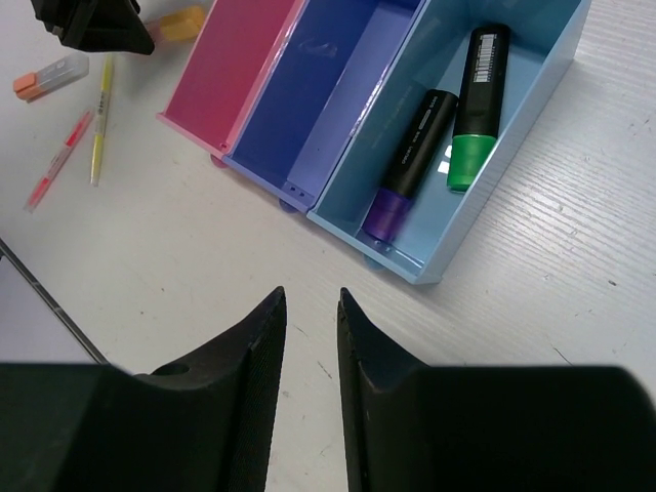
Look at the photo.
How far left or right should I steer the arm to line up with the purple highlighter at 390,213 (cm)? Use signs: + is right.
4.8
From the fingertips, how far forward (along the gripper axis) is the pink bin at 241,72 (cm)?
23.8
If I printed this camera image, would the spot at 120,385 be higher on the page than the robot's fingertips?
no
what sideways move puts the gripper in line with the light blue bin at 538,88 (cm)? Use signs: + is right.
11.2
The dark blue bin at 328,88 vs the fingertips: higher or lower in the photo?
higher
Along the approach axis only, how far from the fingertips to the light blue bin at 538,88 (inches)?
4.4
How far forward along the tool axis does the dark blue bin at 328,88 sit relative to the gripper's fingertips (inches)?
8.2
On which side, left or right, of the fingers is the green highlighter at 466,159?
right
